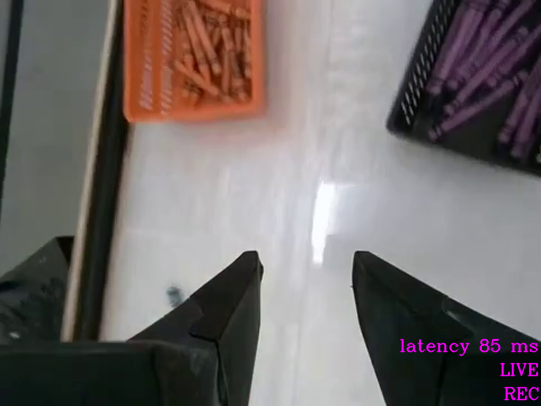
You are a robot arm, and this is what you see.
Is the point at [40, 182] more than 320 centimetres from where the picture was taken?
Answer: Nope.
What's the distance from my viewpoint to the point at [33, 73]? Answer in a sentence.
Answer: It's roughly 149.1 centimetres from the lens.
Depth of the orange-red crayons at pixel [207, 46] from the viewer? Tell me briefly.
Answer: About 32.4 centimetres.
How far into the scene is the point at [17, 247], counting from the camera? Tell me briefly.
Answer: Depth: 146.4 centimetres.
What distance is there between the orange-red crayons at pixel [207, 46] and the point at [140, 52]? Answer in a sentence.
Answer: It's about 5.8 centimetres.
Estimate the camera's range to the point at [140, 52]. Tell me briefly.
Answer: About 31.0 centimetres from the camera.
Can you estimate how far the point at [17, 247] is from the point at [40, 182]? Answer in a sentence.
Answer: I get 28.4 centimetres.
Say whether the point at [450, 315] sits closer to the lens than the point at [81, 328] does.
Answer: Yep.
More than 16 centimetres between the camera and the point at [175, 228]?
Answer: Yep.
